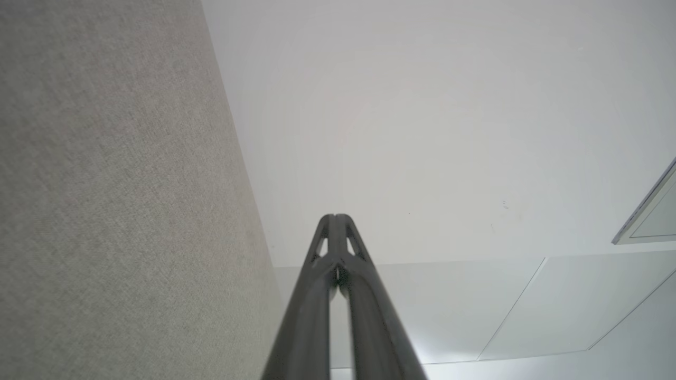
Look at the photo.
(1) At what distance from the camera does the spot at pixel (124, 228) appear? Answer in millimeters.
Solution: 170 mm
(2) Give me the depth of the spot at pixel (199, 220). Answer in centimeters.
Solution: 25.9 cm
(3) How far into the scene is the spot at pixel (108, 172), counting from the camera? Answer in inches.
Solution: 6.3 in
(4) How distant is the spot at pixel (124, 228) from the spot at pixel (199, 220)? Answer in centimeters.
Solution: 9.0 cm
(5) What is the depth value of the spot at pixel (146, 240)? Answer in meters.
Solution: 0.188 m
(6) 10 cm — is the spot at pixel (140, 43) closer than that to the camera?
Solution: No
